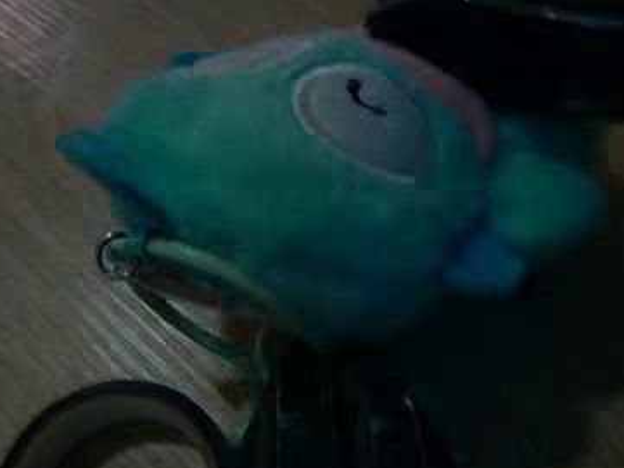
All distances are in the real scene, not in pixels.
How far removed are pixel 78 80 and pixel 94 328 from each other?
0.245ft

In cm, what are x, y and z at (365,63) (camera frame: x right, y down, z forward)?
(0.8, -2.7, 11.2)

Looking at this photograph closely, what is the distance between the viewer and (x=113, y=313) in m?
0.150

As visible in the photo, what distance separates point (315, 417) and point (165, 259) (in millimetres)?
30

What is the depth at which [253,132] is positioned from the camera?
9.9 cm

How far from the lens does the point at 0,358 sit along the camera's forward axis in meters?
0.148

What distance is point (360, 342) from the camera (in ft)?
0.342

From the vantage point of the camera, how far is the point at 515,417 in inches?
5.06

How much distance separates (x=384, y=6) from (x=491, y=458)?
0.265 ft

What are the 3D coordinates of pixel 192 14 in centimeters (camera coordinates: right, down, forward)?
(-3.3, -6.0, 19.5)

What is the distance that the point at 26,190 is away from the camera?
0.562 ft

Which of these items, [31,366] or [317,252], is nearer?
[317,252]

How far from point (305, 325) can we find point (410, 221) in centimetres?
2.1

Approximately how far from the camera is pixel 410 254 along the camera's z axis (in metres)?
0.101

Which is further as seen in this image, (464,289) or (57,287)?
(57,287)

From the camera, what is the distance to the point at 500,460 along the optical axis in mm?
125

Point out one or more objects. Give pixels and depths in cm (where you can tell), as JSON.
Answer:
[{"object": "plush", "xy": [312, 189], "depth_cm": 9.7}, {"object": "thin green ring", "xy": [177, 292]}]

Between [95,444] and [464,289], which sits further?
[95,444]
